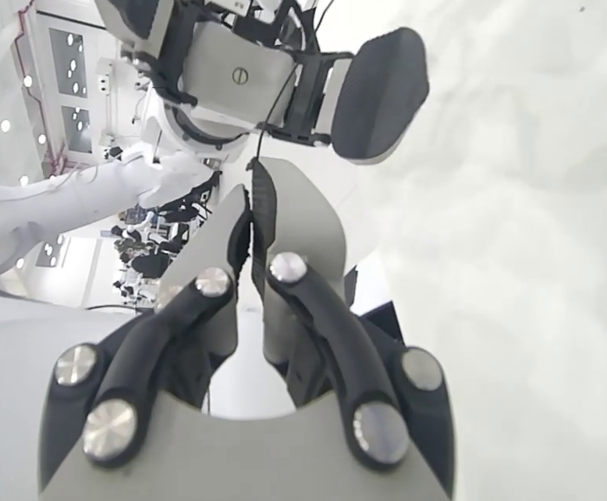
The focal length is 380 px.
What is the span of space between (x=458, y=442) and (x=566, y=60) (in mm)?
219

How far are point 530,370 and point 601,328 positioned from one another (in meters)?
0.04

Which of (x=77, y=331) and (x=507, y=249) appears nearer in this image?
(x=507, y=249)

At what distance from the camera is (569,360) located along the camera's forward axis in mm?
188

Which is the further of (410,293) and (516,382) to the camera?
(410,293)

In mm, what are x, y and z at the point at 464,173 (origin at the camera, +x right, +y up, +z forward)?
(103, 53, 238)

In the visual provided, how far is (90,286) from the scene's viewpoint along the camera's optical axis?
198.98 inches

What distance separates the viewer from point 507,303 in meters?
0.21

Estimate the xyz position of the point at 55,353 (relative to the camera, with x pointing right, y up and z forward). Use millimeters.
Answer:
(-272, -111, 374)

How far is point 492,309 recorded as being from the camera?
0.725 ft

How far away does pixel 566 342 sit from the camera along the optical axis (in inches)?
7.45

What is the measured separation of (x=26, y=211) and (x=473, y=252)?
21.98 inches

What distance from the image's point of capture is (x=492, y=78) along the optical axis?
0.22 metres

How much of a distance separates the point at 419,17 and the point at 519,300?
22.6 cm

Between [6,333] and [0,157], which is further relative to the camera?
[0,157]

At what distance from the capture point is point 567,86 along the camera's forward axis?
0.604ft

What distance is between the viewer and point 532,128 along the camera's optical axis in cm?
20.0

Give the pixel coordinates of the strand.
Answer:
(259, 146)
